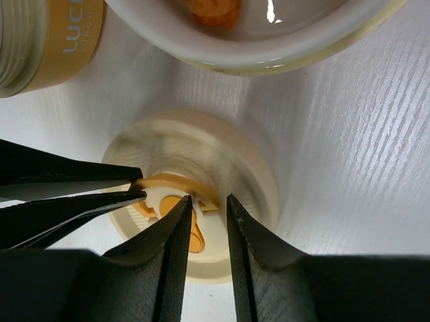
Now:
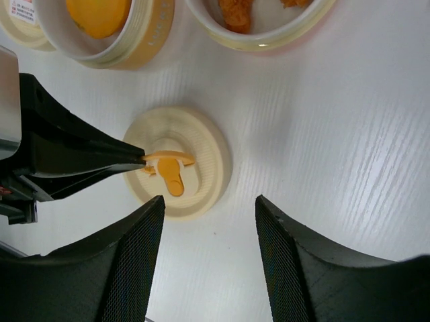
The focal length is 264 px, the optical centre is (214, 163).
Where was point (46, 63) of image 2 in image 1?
out of view
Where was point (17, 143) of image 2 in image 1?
out of view
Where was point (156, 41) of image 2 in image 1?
[82, 42]
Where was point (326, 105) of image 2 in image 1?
[381, 146]
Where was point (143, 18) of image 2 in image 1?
[33, 10]
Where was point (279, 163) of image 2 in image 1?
[299, 225]
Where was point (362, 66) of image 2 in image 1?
out of view
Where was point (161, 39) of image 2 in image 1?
[91, 38]
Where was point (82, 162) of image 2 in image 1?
moved
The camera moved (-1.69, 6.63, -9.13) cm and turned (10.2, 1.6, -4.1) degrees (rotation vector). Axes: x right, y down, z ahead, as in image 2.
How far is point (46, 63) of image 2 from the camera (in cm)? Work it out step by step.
In image 1: out of view, so can't triangulate
Depth ~ 30.7 cm
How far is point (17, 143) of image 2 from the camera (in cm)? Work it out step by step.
In image 1: out of view, so can't triangulate
Depth ~ 12.2 cm
